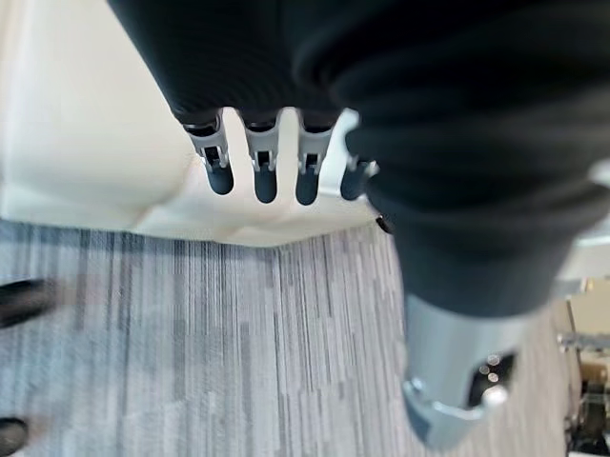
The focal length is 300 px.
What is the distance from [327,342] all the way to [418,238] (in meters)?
0.95

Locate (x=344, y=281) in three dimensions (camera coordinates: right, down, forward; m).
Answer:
(0.116, 0.126, 1.050)

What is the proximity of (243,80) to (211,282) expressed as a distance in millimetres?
704

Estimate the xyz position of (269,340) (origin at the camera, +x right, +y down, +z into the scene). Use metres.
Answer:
(-0.116, 0.260, 0.819)

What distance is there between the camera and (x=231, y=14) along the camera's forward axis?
0.06 meters

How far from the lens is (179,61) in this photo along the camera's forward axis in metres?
0.07

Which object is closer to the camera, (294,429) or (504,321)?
(504,321)

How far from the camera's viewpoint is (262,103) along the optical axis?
3.50 inches

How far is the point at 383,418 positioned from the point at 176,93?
1.27 m

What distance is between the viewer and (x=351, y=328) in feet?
3.43

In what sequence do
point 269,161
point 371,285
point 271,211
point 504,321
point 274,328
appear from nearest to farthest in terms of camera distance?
point 504,321, point 269,161, point 271,211, point 274,328, point 371,285

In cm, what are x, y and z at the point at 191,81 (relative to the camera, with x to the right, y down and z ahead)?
(-3.3, -4.5, 8.2)

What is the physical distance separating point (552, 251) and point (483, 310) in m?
0.02

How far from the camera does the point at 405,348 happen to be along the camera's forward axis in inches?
50.30

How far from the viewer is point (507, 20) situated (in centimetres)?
4.5

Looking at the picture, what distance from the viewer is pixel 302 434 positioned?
85.4 centimetres

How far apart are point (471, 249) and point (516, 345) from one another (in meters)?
0.03

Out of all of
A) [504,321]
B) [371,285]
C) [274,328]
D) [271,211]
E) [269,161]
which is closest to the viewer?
[504,321]

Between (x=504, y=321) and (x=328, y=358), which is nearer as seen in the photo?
(x=504, y=321)

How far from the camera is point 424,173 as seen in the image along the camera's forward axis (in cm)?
6.2

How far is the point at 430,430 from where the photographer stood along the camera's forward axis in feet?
0.28

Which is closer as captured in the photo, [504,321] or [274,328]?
[504,321]

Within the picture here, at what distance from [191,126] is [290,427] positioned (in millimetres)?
899
